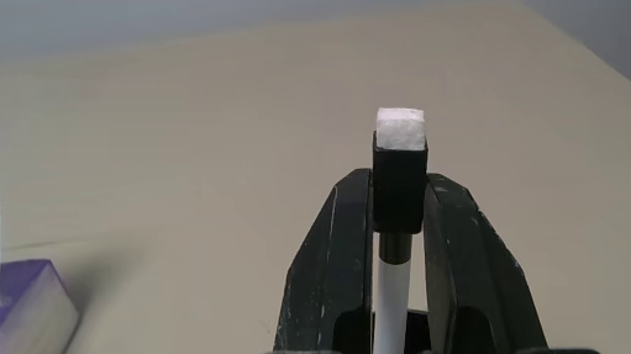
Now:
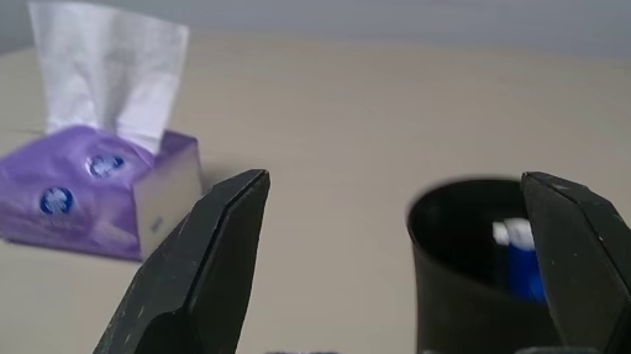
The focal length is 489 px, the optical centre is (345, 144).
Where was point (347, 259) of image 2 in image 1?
[251, 352]
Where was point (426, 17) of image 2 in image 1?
out of view
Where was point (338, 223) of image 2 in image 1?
[235, 303]
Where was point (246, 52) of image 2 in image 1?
[102, 75]
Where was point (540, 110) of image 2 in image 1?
[419, 84]
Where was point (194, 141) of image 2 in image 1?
[46, 262]
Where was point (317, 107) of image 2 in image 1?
[192, 139]
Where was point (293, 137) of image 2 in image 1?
[170, 191]
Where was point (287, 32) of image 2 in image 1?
[148, 26]
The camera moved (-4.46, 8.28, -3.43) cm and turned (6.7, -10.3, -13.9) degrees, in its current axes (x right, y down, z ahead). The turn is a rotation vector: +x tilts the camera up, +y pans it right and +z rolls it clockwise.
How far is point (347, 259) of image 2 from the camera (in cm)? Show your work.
In image 1: (251, 352)
Lens distortion: small
Without the rotation = (251, 352) rotated by (-6.7, 10.3, 13.9) degrees = (281, 396)
Shift in y = 396 - 259 = 137 px
Pixels from centre = 396 - 144 = 252 px
Depth = (focal length * move down - pixels from centre * move ahead) / shift = (489 * 8.28 - 252 * (-3.43)) / 137 = (4048.92 - (-864.36)) / 137 = 4913.28 / 137 = 35.9 cm
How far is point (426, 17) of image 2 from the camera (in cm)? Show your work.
In image 1: out of view, so can't triangulate
Depth by eye ≈ 138.6 cm
